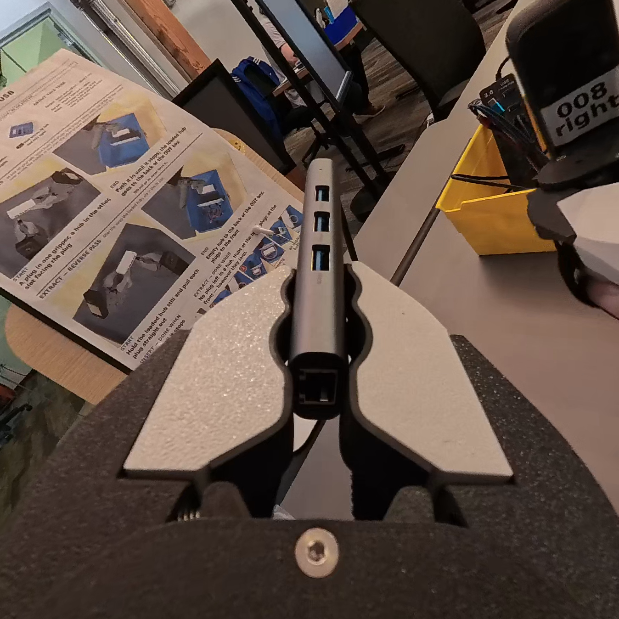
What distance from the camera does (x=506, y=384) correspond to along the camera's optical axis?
0.08 meters

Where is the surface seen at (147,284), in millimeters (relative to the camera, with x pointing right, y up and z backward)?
(-174, 29, -405)

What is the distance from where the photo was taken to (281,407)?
7.5 cm

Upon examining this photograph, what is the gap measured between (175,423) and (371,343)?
4.7cm

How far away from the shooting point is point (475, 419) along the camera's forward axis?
0.07 meters

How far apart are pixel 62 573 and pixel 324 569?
36mm

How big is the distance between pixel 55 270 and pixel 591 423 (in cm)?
50.7

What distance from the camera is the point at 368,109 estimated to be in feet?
11.19

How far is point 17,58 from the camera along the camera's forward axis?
13.394 feet

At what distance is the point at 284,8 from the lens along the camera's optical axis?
85.9 cm

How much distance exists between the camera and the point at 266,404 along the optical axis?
0.08m

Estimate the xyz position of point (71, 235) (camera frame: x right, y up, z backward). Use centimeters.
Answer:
(-24.6, 7.8, -38.9)

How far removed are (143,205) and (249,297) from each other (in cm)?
37.0

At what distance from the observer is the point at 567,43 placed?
0.587 ft

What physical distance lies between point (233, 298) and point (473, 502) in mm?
75

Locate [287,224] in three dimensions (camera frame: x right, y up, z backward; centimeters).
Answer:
(-2.7, 11.1, -47.2)

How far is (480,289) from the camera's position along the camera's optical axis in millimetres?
459

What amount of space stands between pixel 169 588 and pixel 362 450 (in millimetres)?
37
